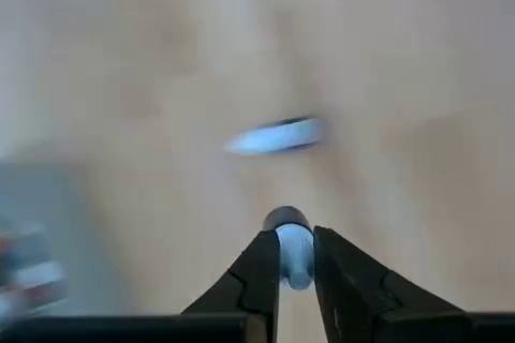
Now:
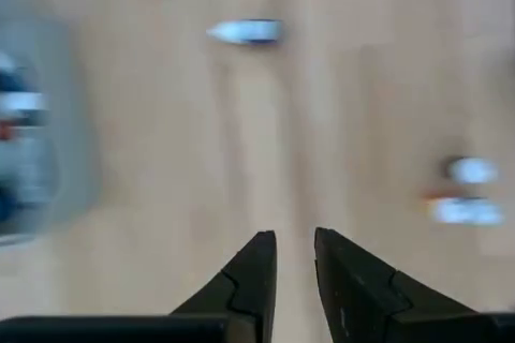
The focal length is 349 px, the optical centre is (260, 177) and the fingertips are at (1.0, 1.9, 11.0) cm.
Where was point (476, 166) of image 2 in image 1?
out of view
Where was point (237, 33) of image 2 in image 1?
[265, 143]
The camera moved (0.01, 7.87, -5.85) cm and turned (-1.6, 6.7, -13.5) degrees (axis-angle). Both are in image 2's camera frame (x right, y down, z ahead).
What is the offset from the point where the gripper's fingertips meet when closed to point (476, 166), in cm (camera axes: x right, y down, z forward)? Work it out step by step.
In image 1: out of view, so can't triangulate
Depth ≈ 24.2 cm
Right of the camera ≈ 15.2 cm
Down from the camera ≈ -0.8 cm
Offset = (right, down, depth) - fingertips = (15.2, -0.8, 24.2) - (1.0, 1.9, 11.0) = (14.2, -2.7, 13.2) cm
Between the fingers? no
